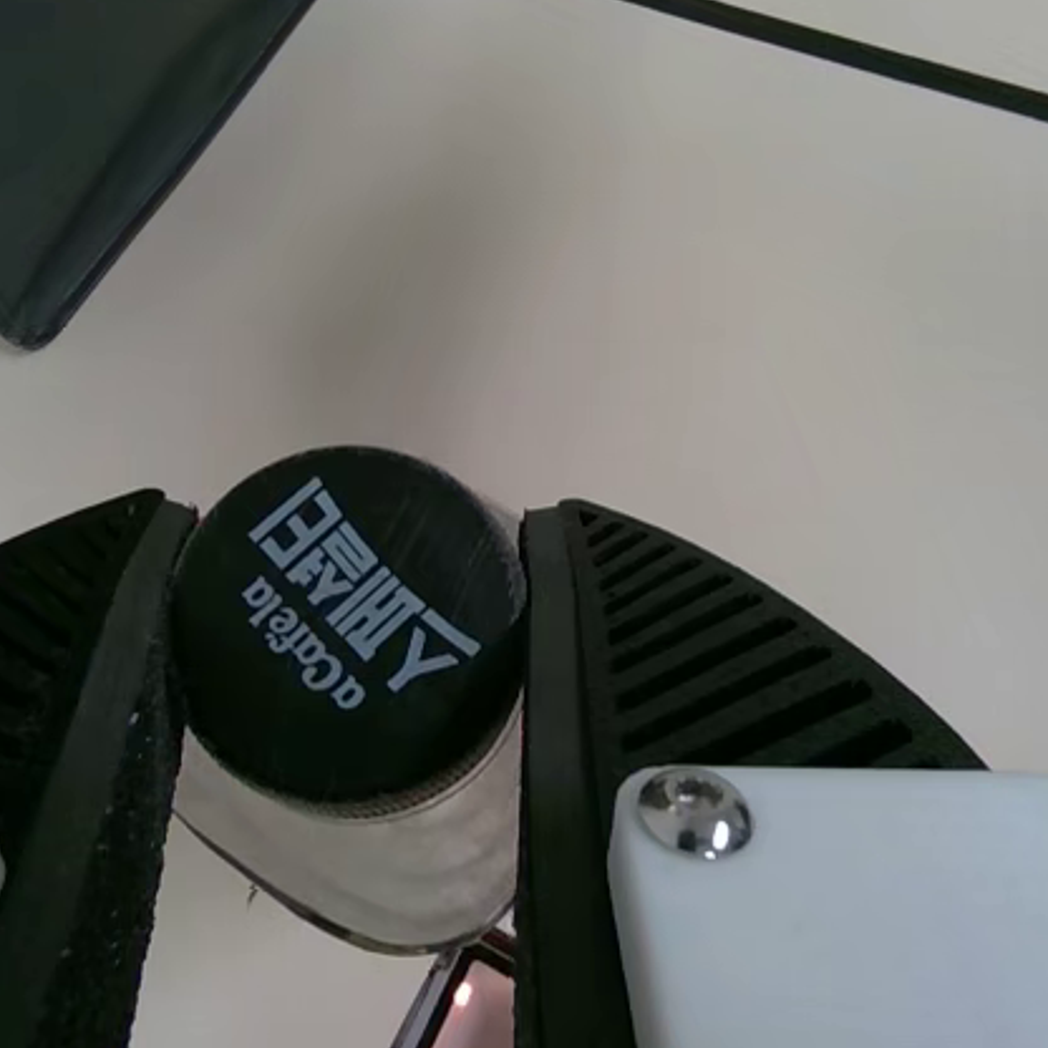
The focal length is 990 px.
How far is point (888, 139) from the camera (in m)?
0.41
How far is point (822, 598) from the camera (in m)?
0.33
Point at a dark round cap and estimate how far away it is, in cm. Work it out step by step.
Location: (346, 598)
Opposite edges: (347, 447), (347, 804)
Apparent size = 804 − 447 = 357 px
Real size ≈ 3.9 cm
Distance from the camera = focal length × real size / apparent size = 990 × 3.9 / 357 = 10.8 cm
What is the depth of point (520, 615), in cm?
10.7
